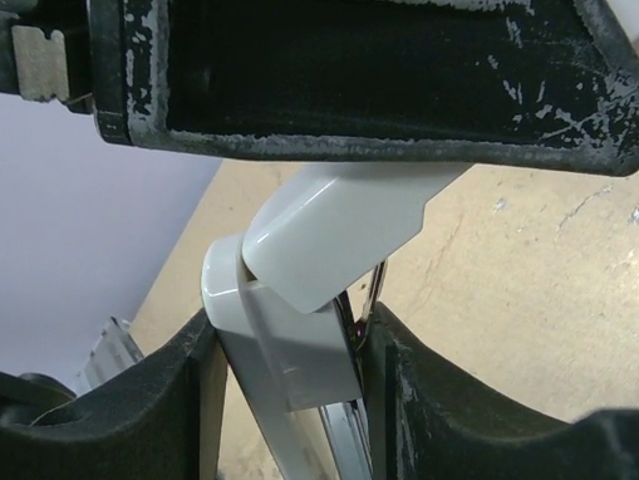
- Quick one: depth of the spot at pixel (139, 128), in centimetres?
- roughly 7 cm
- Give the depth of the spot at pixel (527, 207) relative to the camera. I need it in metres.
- roughly 0.28 m
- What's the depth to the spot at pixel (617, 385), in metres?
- roughly 0.21 m
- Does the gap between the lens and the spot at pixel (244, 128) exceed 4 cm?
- yes
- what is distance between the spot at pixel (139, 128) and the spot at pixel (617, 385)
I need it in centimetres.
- roughly 21 cm
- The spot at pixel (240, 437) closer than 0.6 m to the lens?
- yes
